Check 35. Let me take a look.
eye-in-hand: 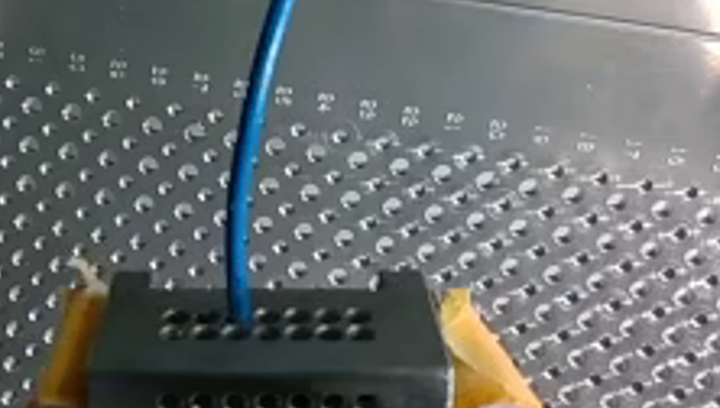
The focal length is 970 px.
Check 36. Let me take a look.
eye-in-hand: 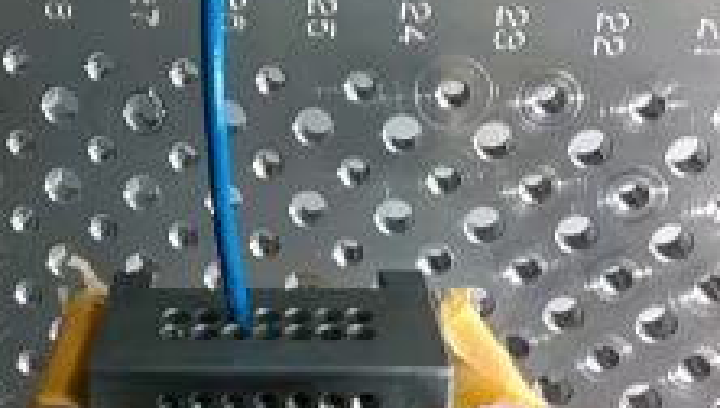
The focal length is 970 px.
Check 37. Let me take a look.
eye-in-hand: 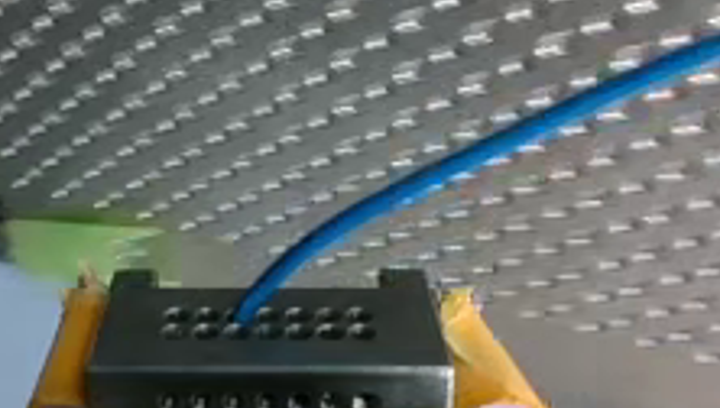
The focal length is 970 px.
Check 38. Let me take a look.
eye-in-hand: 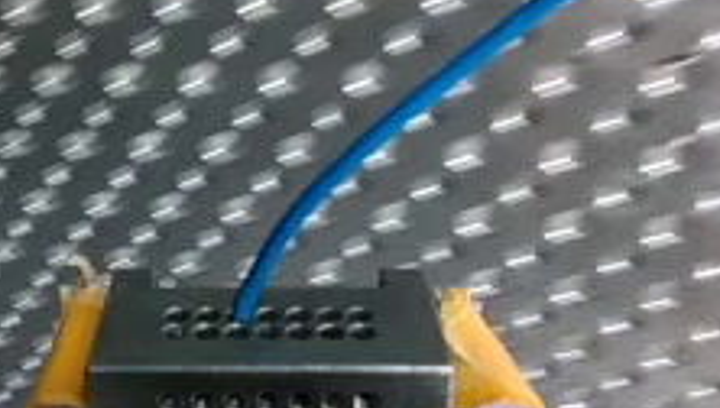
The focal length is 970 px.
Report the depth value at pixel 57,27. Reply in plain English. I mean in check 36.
It's 8.5 inches away.
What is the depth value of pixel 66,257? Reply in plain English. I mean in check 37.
Close to 17.1 inches.
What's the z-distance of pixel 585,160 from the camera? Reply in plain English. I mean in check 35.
The camera is 18.2 inches from pixel 585,160.
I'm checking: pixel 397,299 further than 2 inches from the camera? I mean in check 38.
Yes
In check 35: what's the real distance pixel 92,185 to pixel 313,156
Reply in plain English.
The distance is about 4.3 inches.
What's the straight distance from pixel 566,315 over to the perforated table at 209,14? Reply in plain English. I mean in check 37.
Approximately 6.8 inches.
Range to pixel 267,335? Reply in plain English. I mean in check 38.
About 4.4 inches.
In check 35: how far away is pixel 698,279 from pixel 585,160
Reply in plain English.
Straight line: 3.1 inches.
